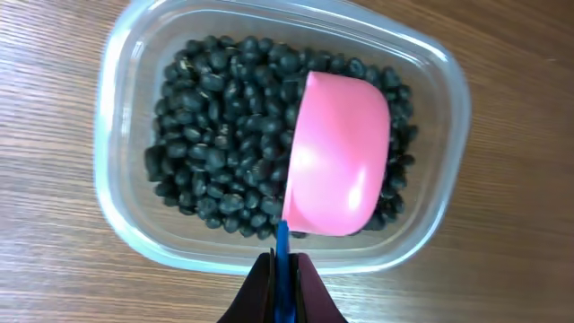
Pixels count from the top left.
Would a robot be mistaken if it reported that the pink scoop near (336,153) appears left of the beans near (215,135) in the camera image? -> yes
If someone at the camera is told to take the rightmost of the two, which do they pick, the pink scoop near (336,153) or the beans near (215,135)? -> the pink scoop
